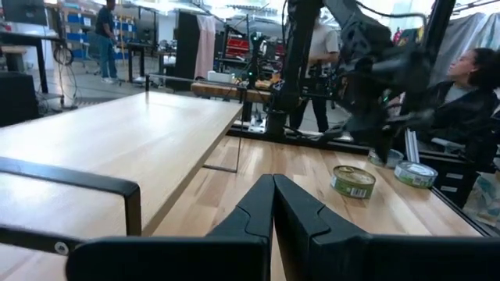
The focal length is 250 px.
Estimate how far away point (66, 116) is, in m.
0.310
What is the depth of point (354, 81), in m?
0.457
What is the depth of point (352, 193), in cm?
49.8
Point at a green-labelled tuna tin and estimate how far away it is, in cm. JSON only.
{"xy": [353, 182], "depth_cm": 49.4}
